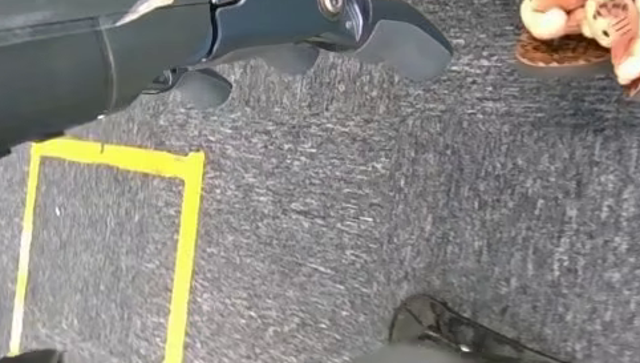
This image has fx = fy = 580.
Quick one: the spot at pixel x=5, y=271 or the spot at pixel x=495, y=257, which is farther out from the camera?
spot at pixel x=5, y=271
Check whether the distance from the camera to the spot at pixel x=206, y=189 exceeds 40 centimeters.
Yep
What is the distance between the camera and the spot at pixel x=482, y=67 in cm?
70.5
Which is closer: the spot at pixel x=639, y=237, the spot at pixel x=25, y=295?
spot at pixel x=639, y=237
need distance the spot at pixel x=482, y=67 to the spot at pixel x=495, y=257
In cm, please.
22.9
